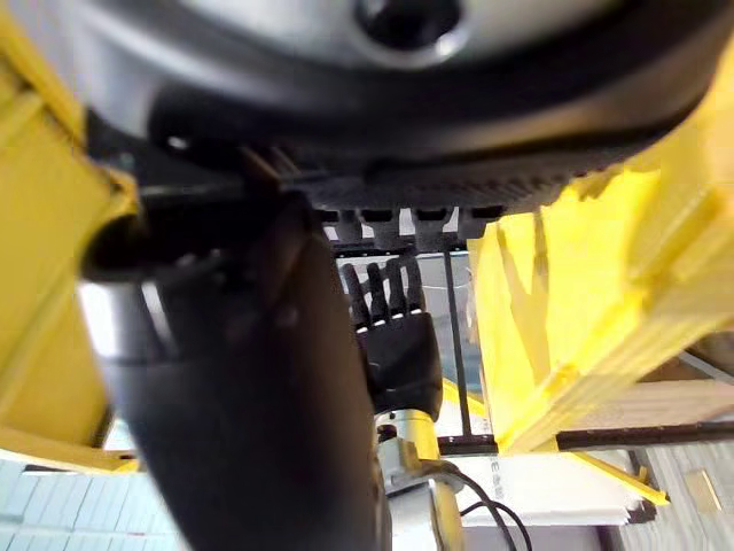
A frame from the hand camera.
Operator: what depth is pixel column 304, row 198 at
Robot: 60mm
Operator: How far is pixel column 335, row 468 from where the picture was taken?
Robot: 61mm
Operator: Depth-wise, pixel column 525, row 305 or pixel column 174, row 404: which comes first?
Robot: Pixel column 174, row 404
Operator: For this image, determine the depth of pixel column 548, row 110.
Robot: 52mm
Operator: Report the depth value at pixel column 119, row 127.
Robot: 53mm
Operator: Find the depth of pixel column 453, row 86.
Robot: 50mm
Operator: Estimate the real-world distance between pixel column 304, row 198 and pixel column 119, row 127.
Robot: 29mm
